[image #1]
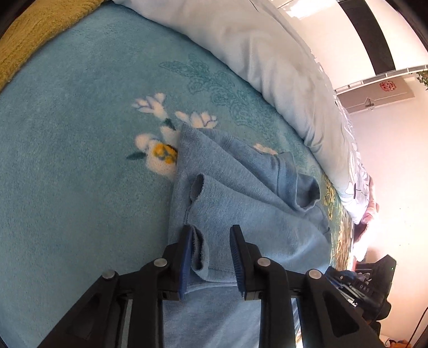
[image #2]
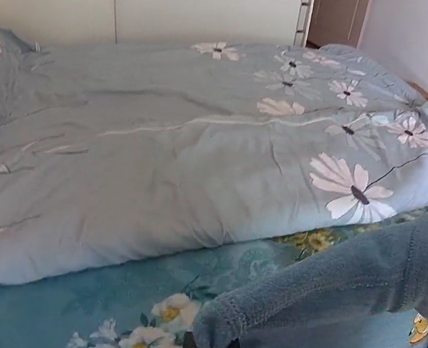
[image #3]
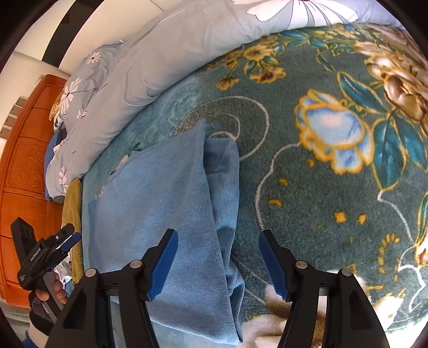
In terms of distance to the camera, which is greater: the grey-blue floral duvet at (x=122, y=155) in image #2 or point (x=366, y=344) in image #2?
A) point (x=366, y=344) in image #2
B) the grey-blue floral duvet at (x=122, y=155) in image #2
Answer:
B) the grey-blue floral duvet at (x=122, y=155) in image #2
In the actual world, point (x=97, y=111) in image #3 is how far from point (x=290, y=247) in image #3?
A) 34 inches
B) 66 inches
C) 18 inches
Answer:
C) 18 inches
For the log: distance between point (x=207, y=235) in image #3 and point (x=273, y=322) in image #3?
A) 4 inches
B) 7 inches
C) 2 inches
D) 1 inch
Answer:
A) 4 inches
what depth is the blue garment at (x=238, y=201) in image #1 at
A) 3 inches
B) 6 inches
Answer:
B) 6 inches
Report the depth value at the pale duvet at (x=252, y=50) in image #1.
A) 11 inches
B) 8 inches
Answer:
B) 8 inches
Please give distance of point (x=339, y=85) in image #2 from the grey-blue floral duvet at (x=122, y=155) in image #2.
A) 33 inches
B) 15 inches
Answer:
A) 33 inches
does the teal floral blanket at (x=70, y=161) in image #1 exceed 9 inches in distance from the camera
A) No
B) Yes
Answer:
A) No
